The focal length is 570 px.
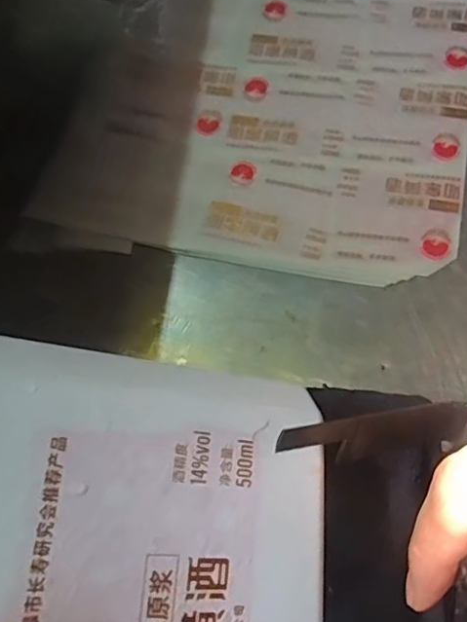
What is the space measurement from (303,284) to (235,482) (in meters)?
0.20

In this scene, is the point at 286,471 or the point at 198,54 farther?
the point at 198,54

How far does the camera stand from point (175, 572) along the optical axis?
0.12 metres

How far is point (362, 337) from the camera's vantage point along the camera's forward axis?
30.5 centimetres

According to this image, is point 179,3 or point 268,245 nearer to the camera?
point 268,245

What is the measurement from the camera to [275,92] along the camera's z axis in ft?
1.25

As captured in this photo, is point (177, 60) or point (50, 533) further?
point (177, 60)

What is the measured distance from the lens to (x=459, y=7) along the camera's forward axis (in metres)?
0.38

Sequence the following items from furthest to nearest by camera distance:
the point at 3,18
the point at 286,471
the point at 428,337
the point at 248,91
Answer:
1. the point at 3,18
2. the point at 248,91
3. the point at 428,337
4. the point at 286,471

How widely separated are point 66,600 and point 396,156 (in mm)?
306

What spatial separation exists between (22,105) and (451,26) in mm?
275

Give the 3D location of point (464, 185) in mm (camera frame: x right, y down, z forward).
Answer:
(137, -73, 329)

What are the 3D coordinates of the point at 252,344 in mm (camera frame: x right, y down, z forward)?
(12, 20, 319)

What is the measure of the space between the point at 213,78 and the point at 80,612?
349 millimetres

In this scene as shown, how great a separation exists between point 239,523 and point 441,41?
0.35m

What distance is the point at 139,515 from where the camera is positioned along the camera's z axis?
12.6 centimetres

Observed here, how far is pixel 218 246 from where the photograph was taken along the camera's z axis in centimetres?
34.1

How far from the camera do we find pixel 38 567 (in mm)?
116

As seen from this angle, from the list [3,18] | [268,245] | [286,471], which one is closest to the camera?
[286,471]

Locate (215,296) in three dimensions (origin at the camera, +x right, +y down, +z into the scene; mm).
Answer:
(-8, -7, 331)

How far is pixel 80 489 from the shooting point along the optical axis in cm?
12.4

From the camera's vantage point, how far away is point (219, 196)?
35.6cm

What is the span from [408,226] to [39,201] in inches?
8.66
